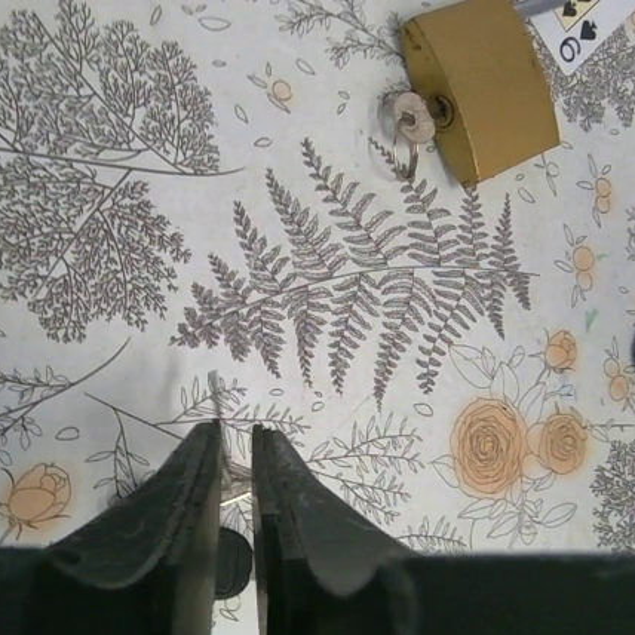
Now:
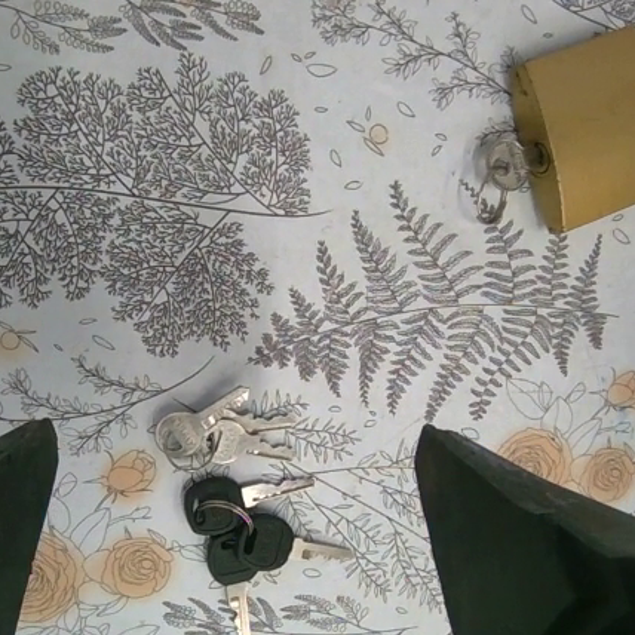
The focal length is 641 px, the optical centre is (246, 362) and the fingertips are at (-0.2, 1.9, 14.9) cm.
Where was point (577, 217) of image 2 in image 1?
[490, 165]
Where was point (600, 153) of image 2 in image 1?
[497, 104]
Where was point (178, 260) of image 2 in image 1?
[77, 225]
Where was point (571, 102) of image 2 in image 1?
[465, 53]
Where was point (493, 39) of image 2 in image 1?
[377, 4]
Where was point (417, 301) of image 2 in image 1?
[346, 266]
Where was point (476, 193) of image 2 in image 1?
[387, 152]
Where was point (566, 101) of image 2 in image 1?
[459, 52]
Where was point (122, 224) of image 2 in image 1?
[4, 184]
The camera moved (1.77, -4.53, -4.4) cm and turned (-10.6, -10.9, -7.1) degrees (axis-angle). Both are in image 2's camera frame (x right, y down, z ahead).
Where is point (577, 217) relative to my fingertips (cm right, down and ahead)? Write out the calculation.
In image 1: (490, 165)
Lens distortion: small
Without the rotation = (490, 165) rotated by (10.6, 10.9, 7.1) degrees = (706, 43)
Parallax in y = 43 - 217 = -174 px
Pixels from centre = 43 - 362 = -319 px
Depth = (focal length * move down - pixels from centre * move ahead) / parallax = (641 * (-4.53) - (-319) * (-4.4)) / (-174) = (-2903.73 - 1403.6) / (-174) = -4307.33 / (-174) = 24.8 cm
Right of the camera ≈ 13.0 cm
Down from the camera ≈ -5.7 cm
From the fingertips = (right, down, depth) - fingertips = (13.0, -5.7, 24.8) - (-0.2, 1.9, 14.9) = (13.2, -7.6, 9.9) cm
Between the fingers? no
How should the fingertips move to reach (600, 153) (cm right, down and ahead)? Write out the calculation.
In image 1: (497, 104)
Lens distortion: small
Without the rotation = (497, 104) rotated by (10.6, 10.9, 7.1) degrees = (734, -37)
Parallax in y = -37 - 153 = -190 px
Pixels from centre = -37 - 362 = -399 px
Depth = (focal length * move down - pixels from centre * move ahead) / parallax = (641 * (-4.53) - (-399) * (-4.4)) / (-190) = (-2903.73 - 1755.6) / (-190) = -4659.33 / (-190) = 24.5 cm
Right of the camera ≈ 13.7 cm
Down from the camera ≈ -8.1 cm
From the fingertips = (right, down, depth) - fingertips = (13.7, -8.1, 24.5) - (-0.2, 1.9, 14.9) = (13.9, -10.0, 9.6) cm
Between the fingers? no
